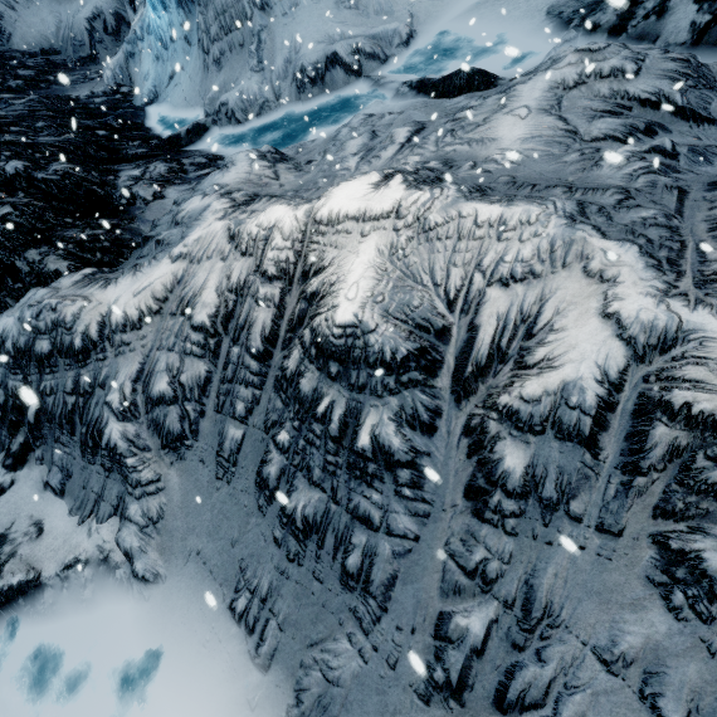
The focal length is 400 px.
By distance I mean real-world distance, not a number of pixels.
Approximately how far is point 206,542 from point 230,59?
425 inches

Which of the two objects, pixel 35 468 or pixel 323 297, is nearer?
pixel 323 297

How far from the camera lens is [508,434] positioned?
263 cm

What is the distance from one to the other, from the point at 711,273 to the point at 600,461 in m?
1.38

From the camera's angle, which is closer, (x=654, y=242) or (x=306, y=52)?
(x=654, y=242)

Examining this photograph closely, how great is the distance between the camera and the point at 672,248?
2906 millimetres

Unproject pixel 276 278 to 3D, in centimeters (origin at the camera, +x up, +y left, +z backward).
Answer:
(76, 80, -389)

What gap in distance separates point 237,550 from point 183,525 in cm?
75

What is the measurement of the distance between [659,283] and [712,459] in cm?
111

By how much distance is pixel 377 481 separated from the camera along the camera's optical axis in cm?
296

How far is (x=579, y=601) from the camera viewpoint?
7.54 feet

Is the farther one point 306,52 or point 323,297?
point 306,52

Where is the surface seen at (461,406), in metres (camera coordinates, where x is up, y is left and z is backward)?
(-0.36, -0.74, -2.94)

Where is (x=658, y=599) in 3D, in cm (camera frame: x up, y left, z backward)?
(-127, -157, -213)

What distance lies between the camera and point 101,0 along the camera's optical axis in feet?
52.3

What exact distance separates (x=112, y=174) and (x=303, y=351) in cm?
684

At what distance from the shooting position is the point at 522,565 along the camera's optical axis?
2484 mm

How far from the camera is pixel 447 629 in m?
2.59

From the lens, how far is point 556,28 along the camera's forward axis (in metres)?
7.29

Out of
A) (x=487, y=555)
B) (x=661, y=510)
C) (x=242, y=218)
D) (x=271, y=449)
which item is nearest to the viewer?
(x=661, y=510)

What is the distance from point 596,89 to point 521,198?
2813 millimetres

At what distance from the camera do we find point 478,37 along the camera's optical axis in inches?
325

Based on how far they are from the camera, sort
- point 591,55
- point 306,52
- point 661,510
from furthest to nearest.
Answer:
1. point 306,52
2. point 591,55
3. point 661,510
